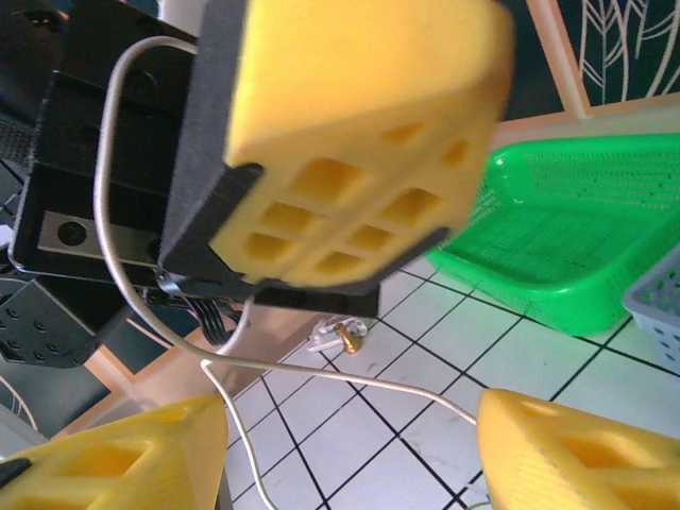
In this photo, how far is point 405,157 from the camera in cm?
6.4

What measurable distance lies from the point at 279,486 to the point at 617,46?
2.192 feet

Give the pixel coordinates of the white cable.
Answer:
(320,372)

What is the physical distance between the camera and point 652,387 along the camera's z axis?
34.5 cm

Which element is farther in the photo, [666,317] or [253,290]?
[666,317]

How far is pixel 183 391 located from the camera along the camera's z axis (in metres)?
0.739

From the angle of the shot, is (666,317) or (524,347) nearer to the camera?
(666,317)

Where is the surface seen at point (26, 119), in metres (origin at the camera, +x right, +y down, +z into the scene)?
(-0.113, -0.051, 0.150)

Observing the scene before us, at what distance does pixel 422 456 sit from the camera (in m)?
0.411

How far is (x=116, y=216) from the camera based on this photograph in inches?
4.18

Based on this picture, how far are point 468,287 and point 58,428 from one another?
0.683m

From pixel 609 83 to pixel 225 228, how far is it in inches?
25.52

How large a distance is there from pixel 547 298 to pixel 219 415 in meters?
0.346

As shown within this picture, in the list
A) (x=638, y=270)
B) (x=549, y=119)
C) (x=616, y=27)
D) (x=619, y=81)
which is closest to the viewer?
(x=638, y=270)

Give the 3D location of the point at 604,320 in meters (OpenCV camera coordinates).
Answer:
(0.254, 0.058, 0.399)

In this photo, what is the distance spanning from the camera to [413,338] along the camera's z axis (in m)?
0.570

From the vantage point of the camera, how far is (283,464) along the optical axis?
1.658 ft

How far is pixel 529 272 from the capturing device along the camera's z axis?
544 millimetres
